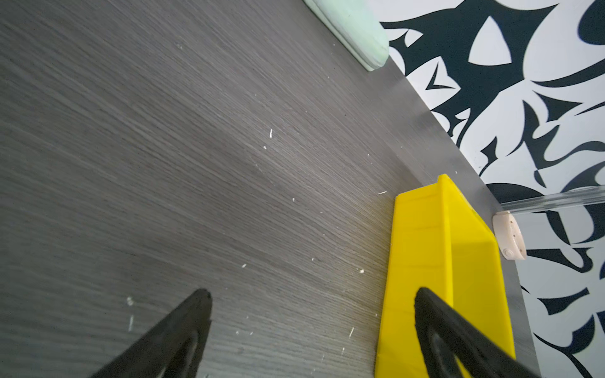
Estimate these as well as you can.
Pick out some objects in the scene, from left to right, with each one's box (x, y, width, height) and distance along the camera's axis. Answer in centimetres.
- light green cloth: [304, 0, 85, 71], 32.2 cm
- yellow plastic bin: [375, 175, 140, 203], 23.0 cm

